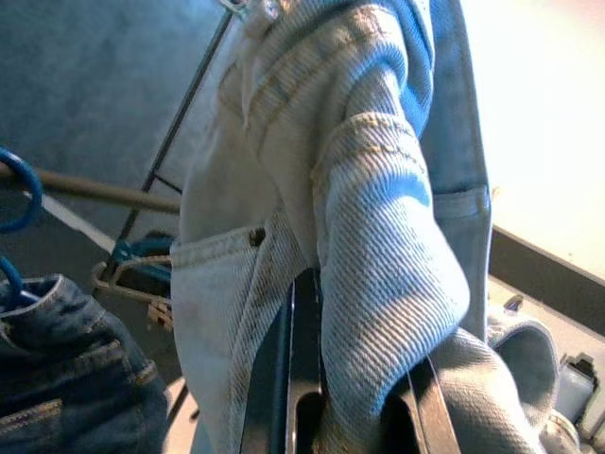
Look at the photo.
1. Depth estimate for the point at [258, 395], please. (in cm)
Roughly 6.5 centimetres from the viewpoint.
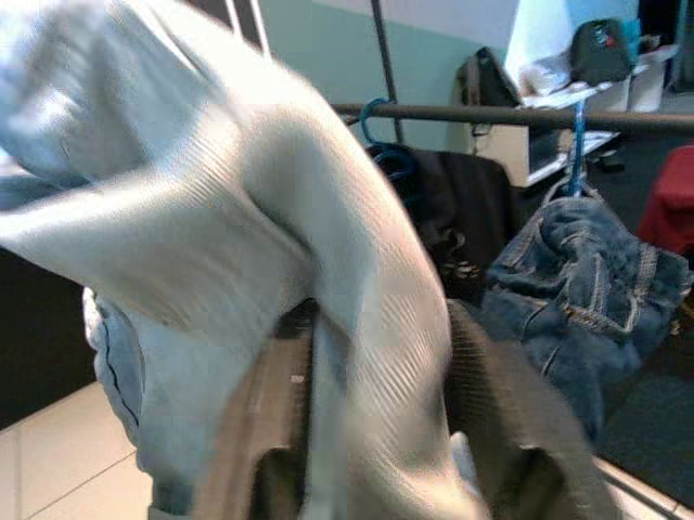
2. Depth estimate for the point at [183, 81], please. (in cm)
Roughly 8.9 centimetres from the viewpoint.
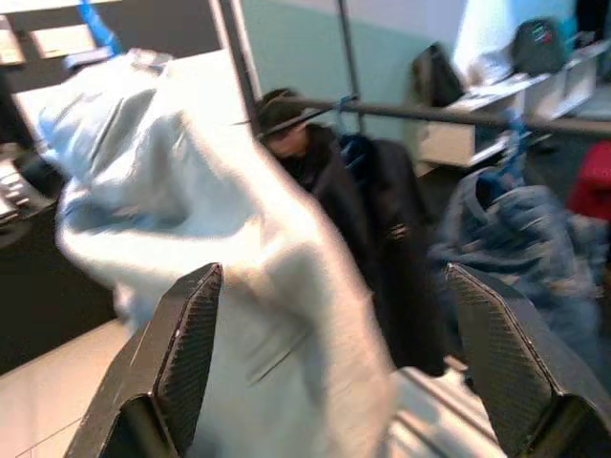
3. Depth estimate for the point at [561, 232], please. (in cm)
Roughly 37.6 centimetres from the viewpoint.
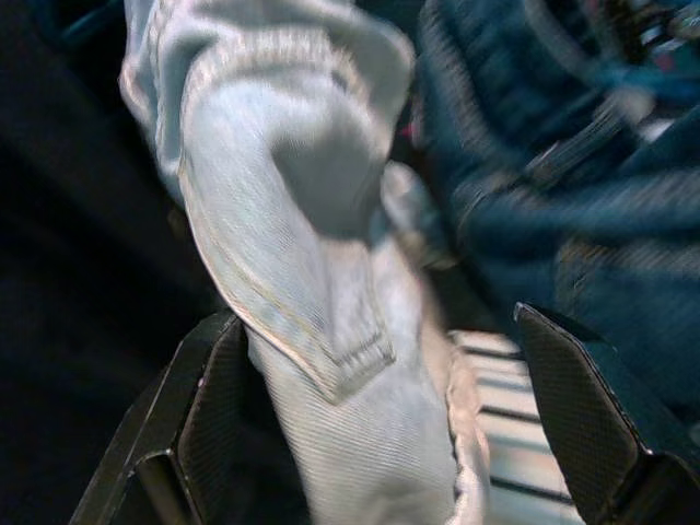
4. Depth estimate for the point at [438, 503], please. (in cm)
Roughly 10.5 centimetres from the viewpoint.
